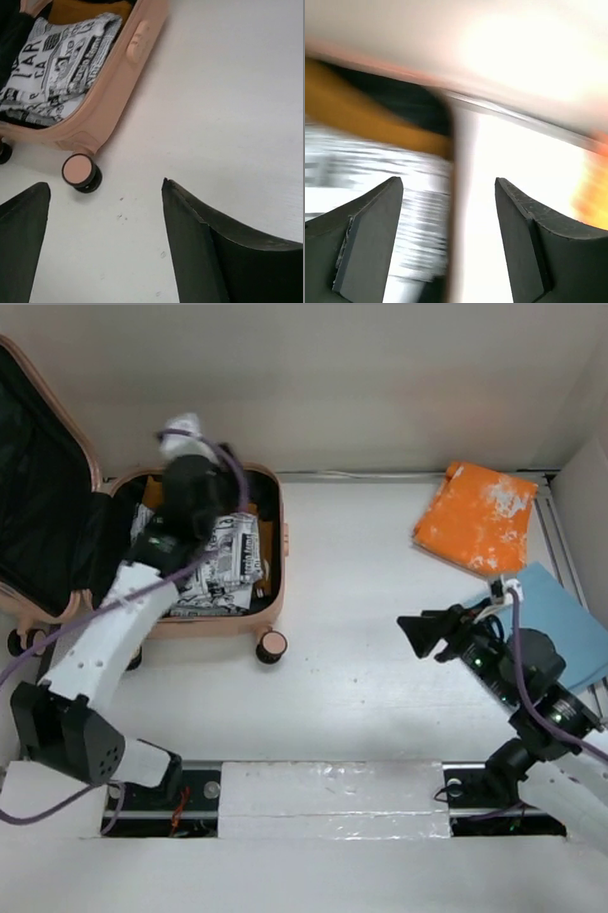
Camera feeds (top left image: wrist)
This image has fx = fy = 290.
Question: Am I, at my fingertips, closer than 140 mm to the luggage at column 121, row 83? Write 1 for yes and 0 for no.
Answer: 0

